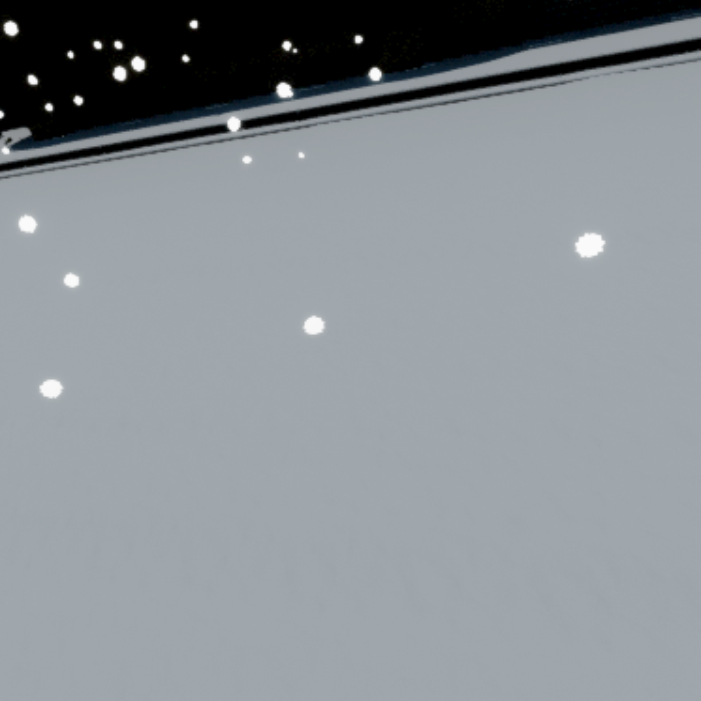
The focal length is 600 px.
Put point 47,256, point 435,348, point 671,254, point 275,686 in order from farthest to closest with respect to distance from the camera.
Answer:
1. point 47,256
2. point 671,254
3. point 435,348
4. point 275,686

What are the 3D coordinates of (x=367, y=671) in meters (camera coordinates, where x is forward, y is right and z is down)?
(2.49, 0.07, 1.40)

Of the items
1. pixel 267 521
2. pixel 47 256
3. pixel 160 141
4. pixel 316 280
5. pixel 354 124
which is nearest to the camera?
pixel 267 521

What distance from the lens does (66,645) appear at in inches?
115

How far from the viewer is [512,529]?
300 centimetres

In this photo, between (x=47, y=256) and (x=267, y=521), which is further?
(x=47, y=256)

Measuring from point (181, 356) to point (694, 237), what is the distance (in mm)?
4511

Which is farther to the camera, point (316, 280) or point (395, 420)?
point (316, 280)

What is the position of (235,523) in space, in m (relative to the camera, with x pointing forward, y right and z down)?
(3.43, -0.67, 1.02)

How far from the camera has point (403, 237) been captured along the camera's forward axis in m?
6.58

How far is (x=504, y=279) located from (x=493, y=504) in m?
2.63

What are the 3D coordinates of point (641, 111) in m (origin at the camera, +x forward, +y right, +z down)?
(8.56, 3.92, -3.17)

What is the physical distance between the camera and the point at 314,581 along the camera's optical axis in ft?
9.71

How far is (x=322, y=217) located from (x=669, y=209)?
384 cm

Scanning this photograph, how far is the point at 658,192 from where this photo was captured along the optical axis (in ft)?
20.3

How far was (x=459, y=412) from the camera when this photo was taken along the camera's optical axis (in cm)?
387

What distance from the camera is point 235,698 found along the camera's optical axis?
2.50m

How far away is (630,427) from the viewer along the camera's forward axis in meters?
3.44

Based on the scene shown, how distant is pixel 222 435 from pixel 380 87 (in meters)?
10.5

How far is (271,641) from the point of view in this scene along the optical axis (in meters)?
2.72

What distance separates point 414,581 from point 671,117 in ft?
25.0

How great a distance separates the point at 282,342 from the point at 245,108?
10793 mm

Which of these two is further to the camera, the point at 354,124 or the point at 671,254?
the point at 354,124
